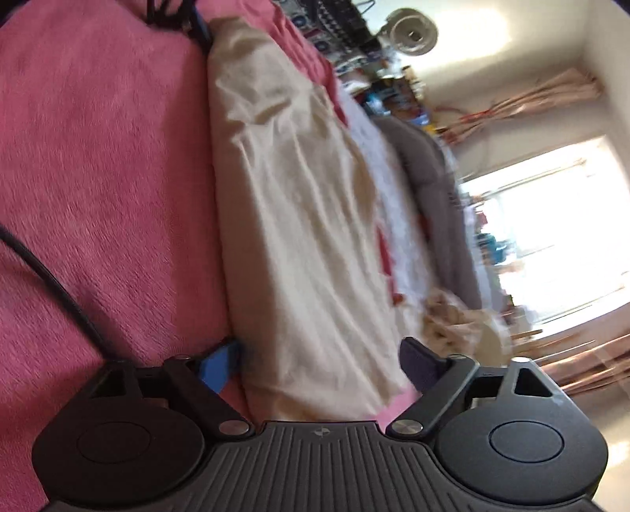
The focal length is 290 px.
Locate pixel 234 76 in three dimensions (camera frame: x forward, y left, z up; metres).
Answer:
(0.186, 0.068, 0.153)

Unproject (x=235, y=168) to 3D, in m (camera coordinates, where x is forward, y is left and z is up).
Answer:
(0.162, 0.051, 0.061)

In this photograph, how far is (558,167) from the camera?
207.8 centimetres

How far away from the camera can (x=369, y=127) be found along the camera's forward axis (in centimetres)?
68.7

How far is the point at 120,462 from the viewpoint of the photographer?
37 millimetres

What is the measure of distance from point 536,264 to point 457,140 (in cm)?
144.2

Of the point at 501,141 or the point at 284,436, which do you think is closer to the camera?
the point at 284,436

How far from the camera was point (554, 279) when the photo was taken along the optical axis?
87.22 inches

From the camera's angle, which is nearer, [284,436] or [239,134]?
[284,436]

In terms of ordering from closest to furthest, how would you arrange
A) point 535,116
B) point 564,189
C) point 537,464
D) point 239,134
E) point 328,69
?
point 537,464
point 239,134
point 328,69
point 535,116
point 564,189

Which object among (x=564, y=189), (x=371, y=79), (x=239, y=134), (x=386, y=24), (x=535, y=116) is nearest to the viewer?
(x=239, y=134)

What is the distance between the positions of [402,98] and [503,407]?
201.5 centimetres

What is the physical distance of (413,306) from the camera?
494 mm

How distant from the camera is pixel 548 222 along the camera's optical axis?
7.437 ft

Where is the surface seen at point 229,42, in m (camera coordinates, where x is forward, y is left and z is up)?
(0.187, 0.080, 0.199)

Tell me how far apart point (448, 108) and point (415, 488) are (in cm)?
278.8

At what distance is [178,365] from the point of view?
80 mm

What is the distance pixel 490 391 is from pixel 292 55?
0.447 m

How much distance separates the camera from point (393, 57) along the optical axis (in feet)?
4.561

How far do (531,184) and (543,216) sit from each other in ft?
1.153

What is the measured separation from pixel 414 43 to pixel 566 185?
7.553ft

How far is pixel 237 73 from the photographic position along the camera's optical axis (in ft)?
0.620
